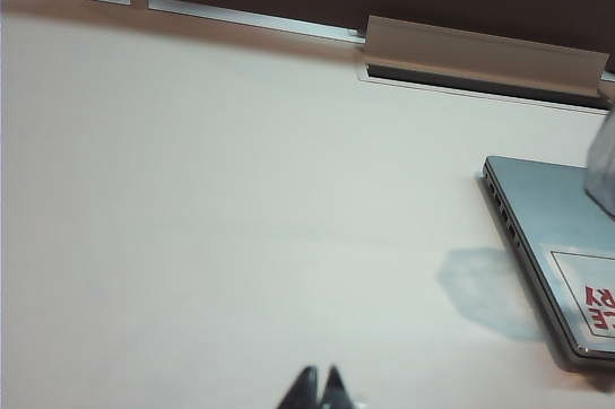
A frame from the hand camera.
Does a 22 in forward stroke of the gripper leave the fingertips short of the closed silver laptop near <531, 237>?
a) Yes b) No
b
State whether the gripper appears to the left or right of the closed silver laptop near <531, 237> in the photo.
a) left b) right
a
